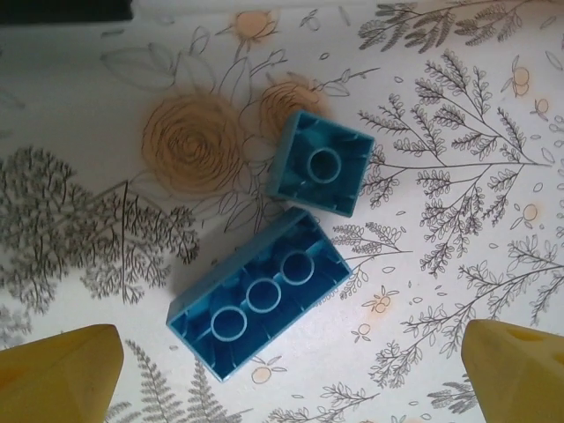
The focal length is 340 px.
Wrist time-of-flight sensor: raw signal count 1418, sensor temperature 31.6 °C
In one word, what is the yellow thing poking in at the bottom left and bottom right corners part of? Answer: Gripper
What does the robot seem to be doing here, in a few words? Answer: Reaching for toy bricks
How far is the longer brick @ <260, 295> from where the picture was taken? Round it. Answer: 5 inches
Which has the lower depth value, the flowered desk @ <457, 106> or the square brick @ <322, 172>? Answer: The square brick
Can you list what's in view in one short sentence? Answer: There are two blue toy bricks, a surface printed with flowers and leaves, two yellow gripper fingers, and a dark object at the top left edge.
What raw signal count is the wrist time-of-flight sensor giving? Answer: The raw signal count is 1418.
